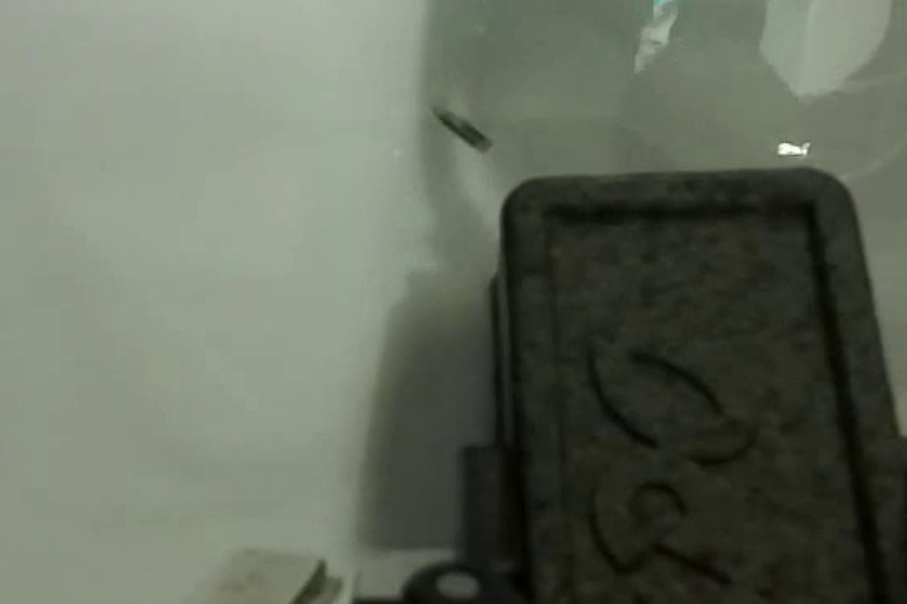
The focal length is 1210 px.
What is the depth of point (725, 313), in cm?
16.2
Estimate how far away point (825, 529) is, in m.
0.15
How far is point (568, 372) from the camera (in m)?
0.16
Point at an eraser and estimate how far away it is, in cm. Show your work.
Position in the image: (703, 349)
Edges: (506, 516), (901, 445)
Span in pixels = sqrt((901 - 506)**2 + (516 - 445)**2) = 401 px
Real span ~ 5.1 cm
Distance from the camera = focal length * real span / span in pixels = 1210 * 5.1 / 401 = 15.4 cm
